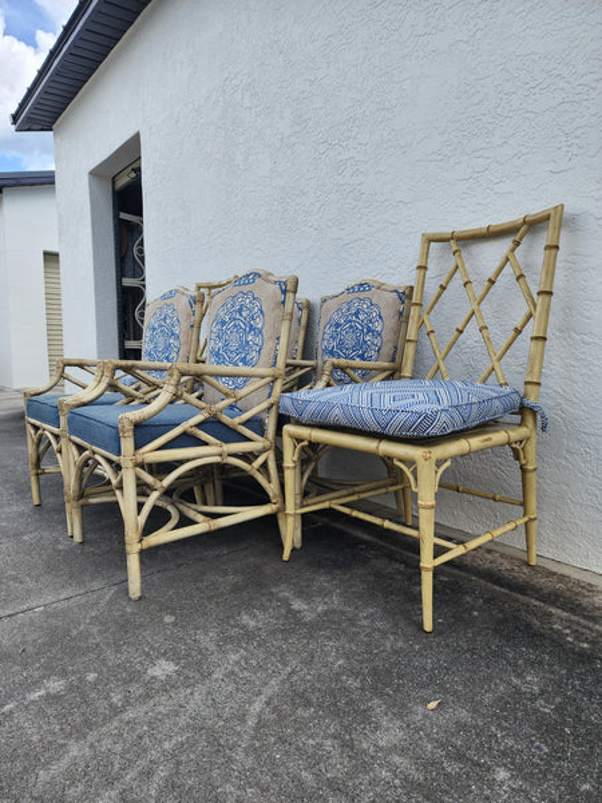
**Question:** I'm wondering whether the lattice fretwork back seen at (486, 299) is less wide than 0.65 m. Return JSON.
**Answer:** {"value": true}

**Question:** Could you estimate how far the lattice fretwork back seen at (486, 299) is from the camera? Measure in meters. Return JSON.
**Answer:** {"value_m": 1.79}

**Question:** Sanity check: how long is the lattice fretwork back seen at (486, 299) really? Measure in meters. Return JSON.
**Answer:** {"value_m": 0.63}

